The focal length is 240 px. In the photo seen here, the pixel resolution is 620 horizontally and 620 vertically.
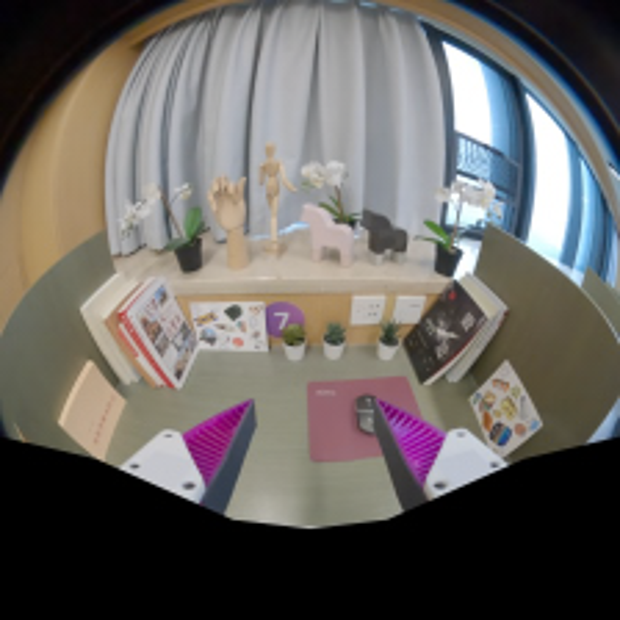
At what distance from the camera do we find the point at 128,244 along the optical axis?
2.513 ft

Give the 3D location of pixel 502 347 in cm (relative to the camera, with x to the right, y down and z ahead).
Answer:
(47.4, 9.4, 45.0)

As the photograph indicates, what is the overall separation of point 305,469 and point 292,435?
0.083m

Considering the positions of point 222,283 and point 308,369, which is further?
point 308,369

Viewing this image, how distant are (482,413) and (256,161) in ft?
3.325

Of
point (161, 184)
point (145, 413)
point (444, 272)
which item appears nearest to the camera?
point (145, 413)

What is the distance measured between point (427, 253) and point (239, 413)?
818mm

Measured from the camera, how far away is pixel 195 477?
65mm

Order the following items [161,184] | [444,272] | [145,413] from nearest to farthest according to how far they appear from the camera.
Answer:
1. [145,413]
2. [444,272]
3. [161,184]

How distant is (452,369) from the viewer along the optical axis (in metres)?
0.547

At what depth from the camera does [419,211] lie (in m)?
0.863

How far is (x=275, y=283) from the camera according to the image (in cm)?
58.4

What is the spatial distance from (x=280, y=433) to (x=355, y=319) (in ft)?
1.139

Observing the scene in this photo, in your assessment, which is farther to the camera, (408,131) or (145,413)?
(408,131)

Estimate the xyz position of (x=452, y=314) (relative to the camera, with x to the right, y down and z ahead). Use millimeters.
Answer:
(364, 13, 545)

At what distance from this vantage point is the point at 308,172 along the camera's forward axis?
1.903ft

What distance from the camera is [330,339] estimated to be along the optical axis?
62.3 centimetres

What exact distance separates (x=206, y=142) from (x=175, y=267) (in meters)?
0.476

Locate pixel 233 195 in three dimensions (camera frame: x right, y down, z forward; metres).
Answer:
(-0.181, -0.269, 0.507)

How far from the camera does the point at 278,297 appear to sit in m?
0.607

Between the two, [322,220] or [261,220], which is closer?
[322,220]

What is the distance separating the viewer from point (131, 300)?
448mm

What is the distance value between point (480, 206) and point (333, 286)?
42.4 cm
